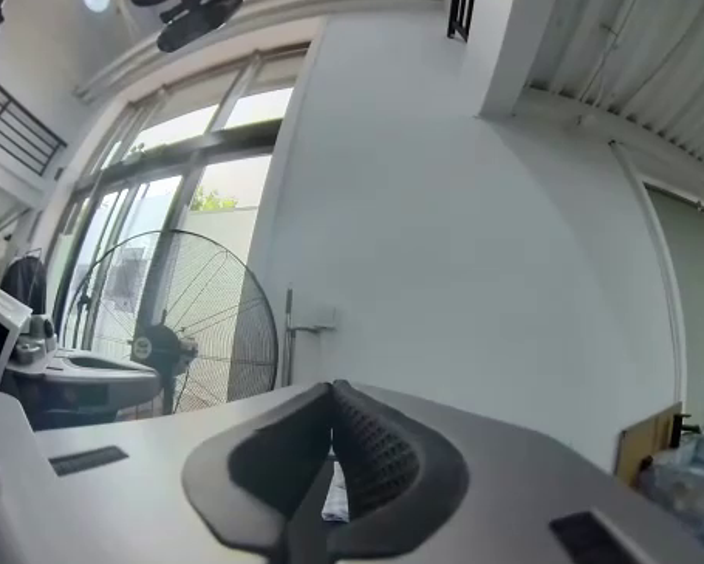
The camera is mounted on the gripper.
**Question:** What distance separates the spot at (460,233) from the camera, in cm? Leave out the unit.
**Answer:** 98.3

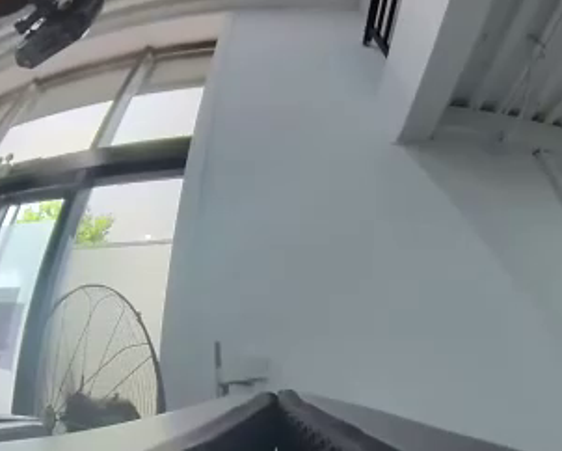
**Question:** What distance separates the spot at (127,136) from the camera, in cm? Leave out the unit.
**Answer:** 213.4

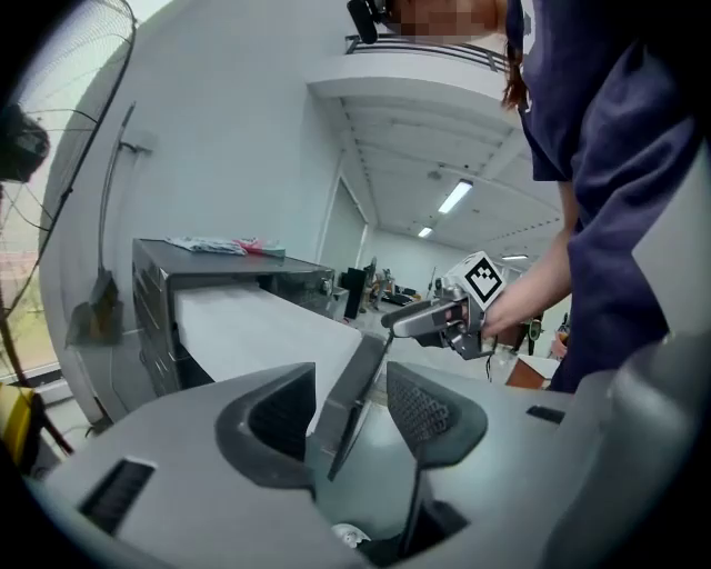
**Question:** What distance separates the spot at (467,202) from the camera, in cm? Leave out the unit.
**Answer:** 305.3

